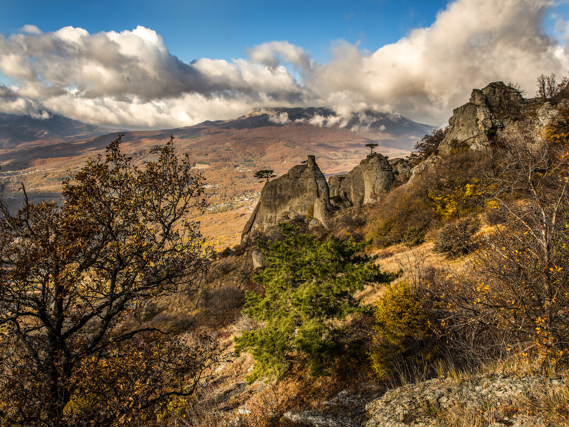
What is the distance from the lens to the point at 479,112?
28497 mm

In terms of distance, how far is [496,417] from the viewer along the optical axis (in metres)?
4.49

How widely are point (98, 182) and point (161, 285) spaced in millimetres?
3428

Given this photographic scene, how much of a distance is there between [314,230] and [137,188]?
27447 mm

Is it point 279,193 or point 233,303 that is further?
point 279,193

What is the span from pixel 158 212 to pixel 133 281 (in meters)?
2.01

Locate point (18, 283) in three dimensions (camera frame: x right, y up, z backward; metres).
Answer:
(-5.79, -1.52, -5.74)

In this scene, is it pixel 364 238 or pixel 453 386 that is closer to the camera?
pixel 453 386

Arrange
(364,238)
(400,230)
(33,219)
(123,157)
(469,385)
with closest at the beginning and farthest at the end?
1. (469,385)
2. (33,219)
3. (123,157)
4. (400,230)
5. (364,238)

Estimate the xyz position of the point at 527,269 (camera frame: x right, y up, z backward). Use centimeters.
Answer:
(509, -118, -603)

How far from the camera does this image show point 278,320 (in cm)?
985

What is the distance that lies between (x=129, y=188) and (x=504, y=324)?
1007cm

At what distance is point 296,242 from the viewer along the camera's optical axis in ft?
35.6

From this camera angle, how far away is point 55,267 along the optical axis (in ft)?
19.2

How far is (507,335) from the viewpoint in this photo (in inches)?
272

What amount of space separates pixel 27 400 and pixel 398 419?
23.7ft

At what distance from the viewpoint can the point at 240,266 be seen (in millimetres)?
31226

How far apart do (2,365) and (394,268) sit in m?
17.2

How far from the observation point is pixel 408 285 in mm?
10879

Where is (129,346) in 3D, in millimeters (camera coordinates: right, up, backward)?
(-4138, -3552, -7166)

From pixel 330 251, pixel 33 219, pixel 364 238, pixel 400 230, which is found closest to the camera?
pixel 33 219

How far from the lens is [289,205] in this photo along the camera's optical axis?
4169 centimetres

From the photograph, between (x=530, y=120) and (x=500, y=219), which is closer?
(x=500, y=219)
